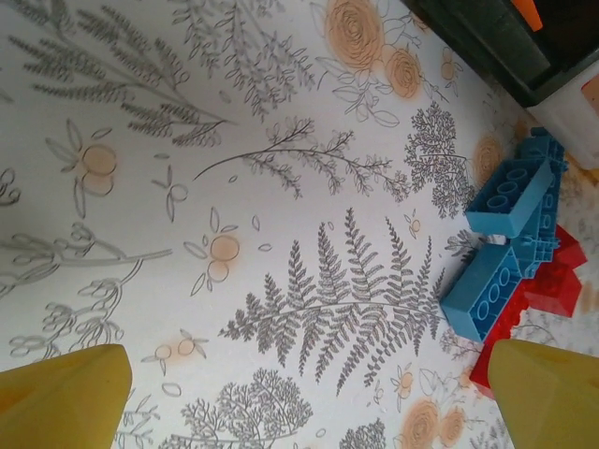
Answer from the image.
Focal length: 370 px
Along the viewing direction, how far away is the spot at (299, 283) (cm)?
Its depth is about 18.0 cm.
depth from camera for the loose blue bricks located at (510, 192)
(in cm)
24.9 cm, roughly.
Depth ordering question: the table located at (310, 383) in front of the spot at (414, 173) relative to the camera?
Yes.
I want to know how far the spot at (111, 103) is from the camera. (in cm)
It's roughly 12.7 cm from the lens.
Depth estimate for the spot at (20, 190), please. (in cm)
Depth: 11.5 cm.
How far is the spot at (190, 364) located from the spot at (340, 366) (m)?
About 0.085 m, straight-line.
